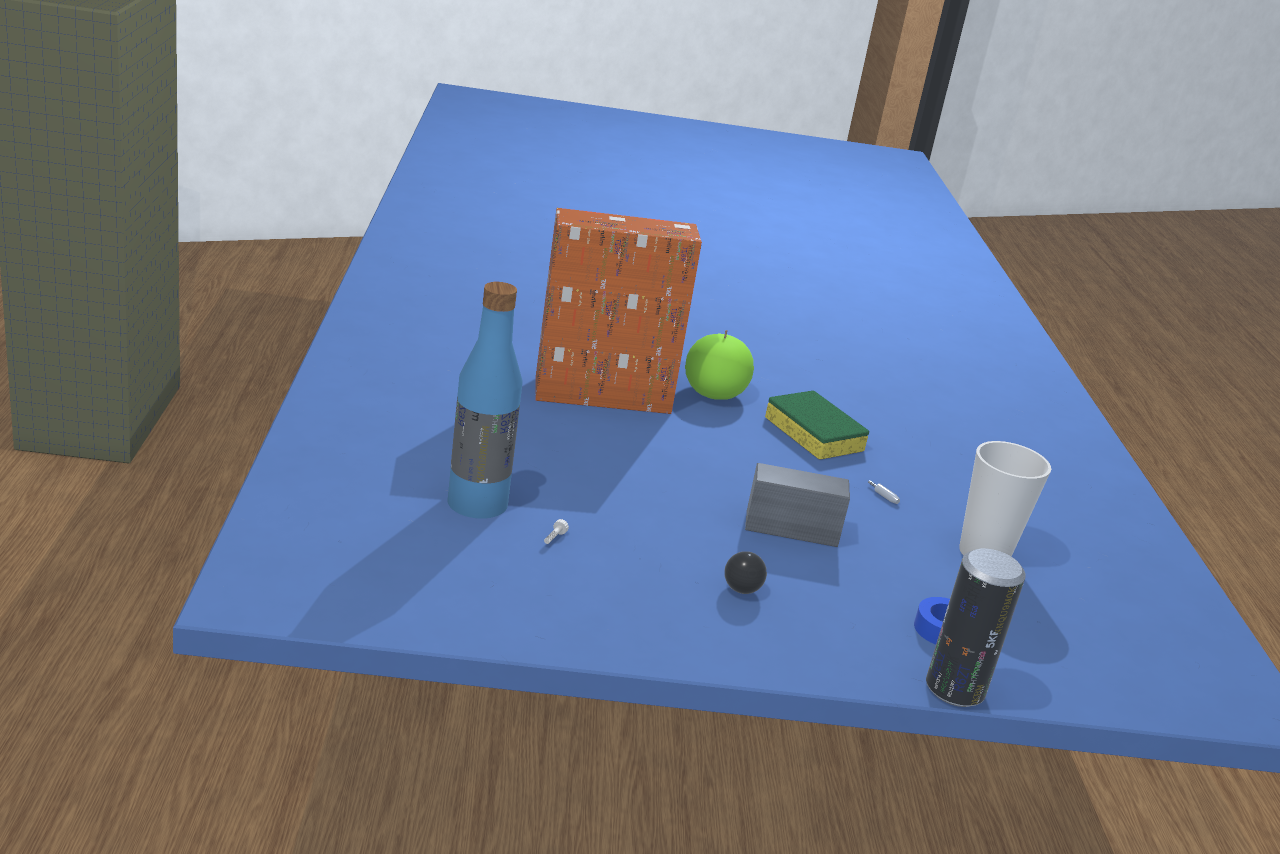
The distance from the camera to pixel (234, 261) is 349 cm.
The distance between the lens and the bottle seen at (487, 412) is 128 cm.
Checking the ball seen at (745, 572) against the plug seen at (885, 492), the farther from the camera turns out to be the plug.
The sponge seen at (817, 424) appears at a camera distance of 156 cm.
